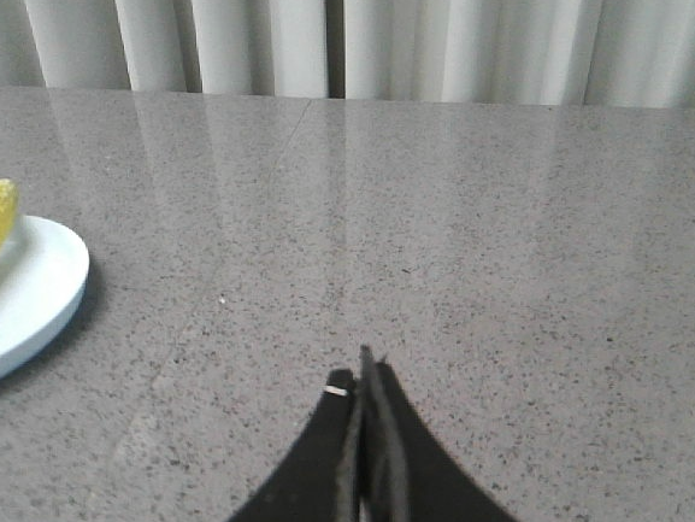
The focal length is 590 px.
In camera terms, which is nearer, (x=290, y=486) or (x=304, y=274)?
(x=290, y=486)

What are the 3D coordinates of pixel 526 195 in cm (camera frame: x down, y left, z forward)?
(-5.3, -14.6, 48.0)

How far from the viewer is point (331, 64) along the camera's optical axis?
0.70 m

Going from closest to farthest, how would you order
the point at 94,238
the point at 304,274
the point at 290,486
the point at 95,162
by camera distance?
the point at 290,486 < the point at 304,274 < the point at 94,238 < the point at 95,162

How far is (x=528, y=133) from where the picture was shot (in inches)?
23.60

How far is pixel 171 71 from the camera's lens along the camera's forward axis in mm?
724

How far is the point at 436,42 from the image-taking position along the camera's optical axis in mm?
668

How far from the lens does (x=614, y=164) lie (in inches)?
20.92

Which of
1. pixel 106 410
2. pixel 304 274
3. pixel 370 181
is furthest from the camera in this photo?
pixel 370 181

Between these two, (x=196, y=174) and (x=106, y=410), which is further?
(x=196, y=174)

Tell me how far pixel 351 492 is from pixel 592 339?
29.0 cm

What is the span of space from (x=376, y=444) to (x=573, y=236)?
0.38m

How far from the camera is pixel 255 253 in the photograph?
40.5cm

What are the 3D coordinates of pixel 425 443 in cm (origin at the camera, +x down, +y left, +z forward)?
(2.6, -1.1, 8.4)

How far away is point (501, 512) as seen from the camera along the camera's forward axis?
6.8 cm

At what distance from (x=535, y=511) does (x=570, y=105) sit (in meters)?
0.55

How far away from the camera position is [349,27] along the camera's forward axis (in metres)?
0.67

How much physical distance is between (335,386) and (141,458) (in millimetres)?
193

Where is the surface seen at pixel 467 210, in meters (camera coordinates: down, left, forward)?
(-0.039, -0.093, 0.458)

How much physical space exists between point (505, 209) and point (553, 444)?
0.23 metres

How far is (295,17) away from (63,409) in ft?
1.68

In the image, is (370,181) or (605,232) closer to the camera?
(605,232)

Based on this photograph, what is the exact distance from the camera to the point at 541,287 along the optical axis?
14.60 inches
